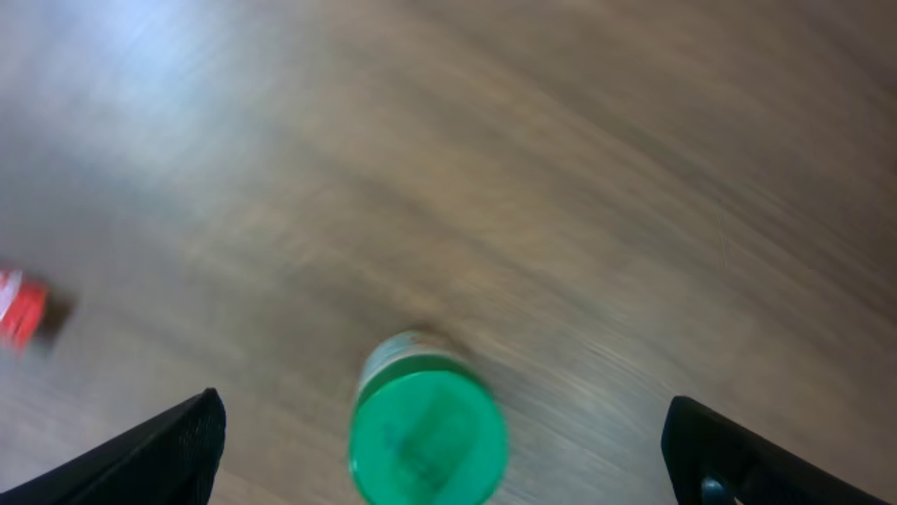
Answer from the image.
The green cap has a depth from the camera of 169mm.
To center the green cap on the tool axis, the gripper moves 6mm to the left and 62mm down.
